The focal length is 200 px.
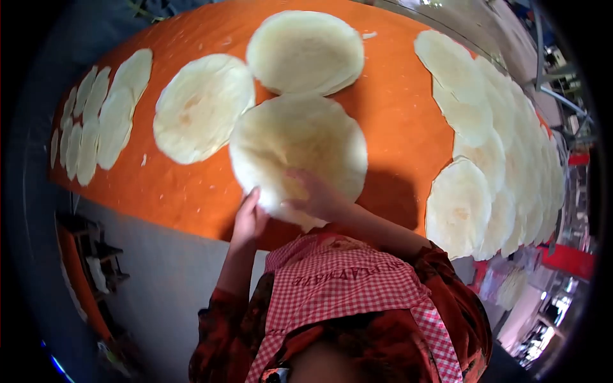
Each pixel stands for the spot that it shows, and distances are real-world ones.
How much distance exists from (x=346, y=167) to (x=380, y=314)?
41.8 centimetres

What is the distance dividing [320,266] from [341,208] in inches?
4.42

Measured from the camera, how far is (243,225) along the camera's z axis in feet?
1.258

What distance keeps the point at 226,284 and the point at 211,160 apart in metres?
0.361

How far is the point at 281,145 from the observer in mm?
519

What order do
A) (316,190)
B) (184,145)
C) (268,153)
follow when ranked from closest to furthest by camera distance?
(316,190)
(268,153)
(184,145)

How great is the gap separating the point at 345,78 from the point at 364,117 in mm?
132

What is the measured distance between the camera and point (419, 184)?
22.04 inches

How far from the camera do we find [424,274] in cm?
22.6

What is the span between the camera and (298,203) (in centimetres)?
34.6

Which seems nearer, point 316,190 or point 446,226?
point 316,190

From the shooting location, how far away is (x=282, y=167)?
19.03 inches

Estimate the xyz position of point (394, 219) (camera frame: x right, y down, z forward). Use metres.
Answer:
(0.283, 0.081, 0.558)

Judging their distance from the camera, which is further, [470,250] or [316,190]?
[470,250]

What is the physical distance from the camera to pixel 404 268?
0.259 meters

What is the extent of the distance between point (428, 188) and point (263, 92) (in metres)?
0.605

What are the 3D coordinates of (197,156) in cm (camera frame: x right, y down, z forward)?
(-31.8, -10.9, 52.2)

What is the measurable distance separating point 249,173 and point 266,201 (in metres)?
0.068

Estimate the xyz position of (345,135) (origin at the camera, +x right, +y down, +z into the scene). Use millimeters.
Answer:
(118, -161, 530)

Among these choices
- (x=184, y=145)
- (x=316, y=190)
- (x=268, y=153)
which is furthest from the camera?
(x=184, y=145)

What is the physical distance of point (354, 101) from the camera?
1.750ft

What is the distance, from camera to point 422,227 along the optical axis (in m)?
0.568

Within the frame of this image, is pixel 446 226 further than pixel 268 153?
Yes
